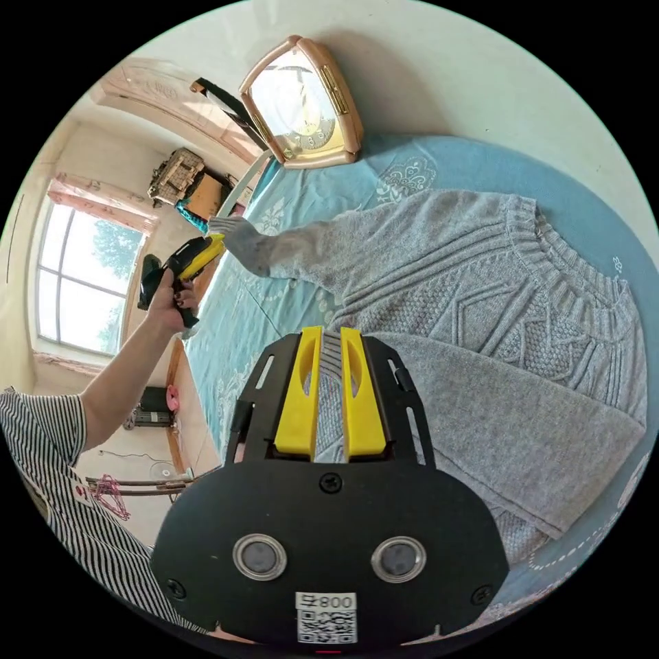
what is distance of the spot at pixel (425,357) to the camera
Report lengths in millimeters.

Roughly 228 mm.

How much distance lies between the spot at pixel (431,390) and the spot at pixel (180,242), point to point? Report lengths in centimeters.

My estimate is 364.7 cm.

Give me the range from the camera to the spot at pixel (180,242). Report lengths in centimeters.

Somewhere near 229.9 cm.

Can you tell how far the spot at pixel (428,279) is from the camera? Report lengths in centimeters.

Close to 24.4 cm.

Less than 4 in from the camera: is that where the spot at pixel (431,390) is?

No.

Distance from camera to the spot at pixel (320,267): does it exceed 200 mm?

Yes.

